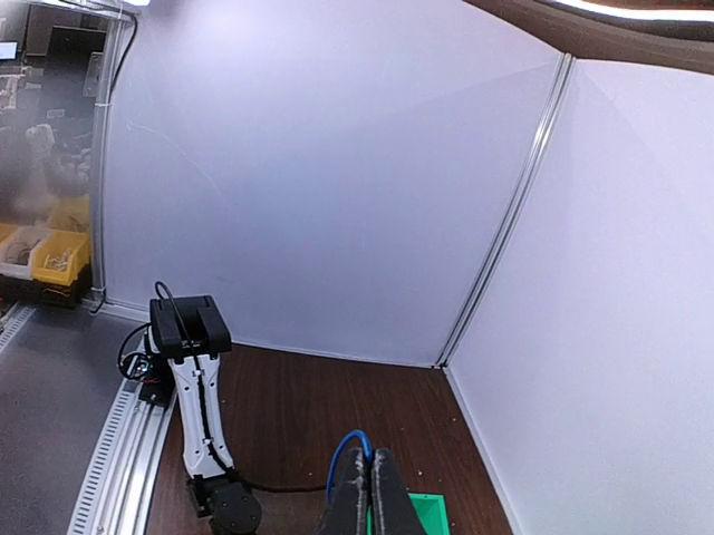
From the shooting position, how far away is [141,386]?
695 mm

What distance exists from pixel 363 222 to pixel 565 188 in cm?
47.7

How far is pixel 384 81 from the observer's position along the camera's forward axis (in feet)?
2.43

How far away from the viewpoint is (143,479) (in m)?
0.52

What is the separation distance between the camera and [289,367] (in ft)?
2.99

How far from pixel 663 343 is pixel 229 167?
90.0 cm

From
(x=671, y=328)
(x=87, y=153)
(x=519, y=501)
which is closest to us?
(x=671, y=328)

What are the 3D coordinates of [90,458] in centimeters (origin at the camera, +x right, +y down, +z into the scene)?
(-49.1, 35.0, 50.0)

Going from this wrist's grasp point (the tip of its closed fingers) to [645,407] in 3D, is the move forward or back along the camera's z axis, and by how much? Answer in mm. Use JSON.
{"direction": "forward", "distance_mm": 374}

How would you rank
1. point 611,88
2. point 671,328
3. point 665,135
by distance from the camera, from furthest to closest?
point 611,88 → point 665,135 → point 671,328

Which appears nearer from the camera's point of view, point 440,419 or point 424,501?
point 424,501

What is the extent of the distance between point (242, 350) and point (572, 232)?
822mm

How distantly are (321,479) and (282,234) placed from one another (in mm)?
545

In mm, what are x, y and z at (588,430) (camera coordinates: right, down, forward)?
(418, 306, 569)

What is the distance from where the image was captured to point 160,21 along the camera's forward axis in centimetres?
59.7

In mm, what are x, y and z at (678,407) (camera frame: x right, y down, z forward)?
(480, 216, 406)

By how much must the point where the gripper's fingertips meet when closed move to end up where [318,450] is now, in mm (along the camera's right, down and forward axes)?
(-92, 327, 620)

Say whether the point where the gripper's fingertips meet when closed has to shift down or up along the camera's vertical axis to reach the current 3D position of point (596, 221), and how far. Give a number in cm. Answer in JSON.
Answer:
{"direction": "up", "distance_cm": 14.3}

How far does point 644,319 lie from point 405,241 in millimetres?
577

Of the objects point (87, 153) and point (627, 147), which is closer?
point (627, 147)

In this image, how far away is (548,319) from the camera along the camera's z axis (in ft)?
2.46

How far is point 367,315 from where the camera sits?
101.3 centimetres

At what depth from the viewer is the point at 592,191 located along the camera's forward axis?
2.198 feet

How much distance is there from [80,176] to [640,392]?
4.338 feet

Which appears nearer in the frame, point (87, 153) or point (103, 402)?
point (103, 402)

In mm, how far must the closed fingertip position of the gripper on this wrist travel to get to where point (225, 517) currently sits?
386

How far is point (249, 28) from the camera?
645 mm
